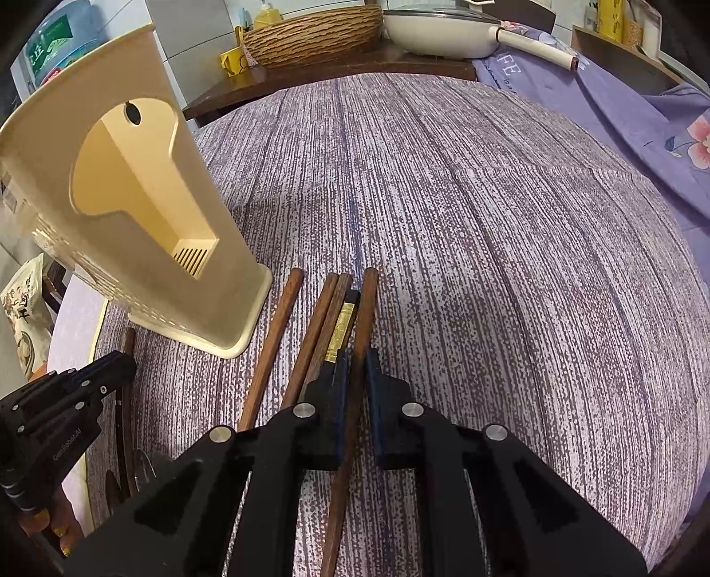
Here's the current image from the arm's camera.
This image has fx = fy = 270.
Does the camera see pixel 204,398 from a shorter distance than pixel 399,417?
nope
Find the depth of pixel 235,381. In inches, please.
5.3
How far off is pixel 172,373 from whoever took this picture (inches)?
5.5
How far is pixel 172,373 from pixel 204,294 (inches)?
3.0
Tell me the distance between pixel 399,417 and pixel 204,398. In inches, please.
4.5
Judging from the image, how far is pixel 305,483 from pixel 268,249 (inches)?
5.7
Is distance camera to pixel 268,249 smaller than 20 in?
yep
Report the depth value at pixel 204,294. In inches, please.
4.4
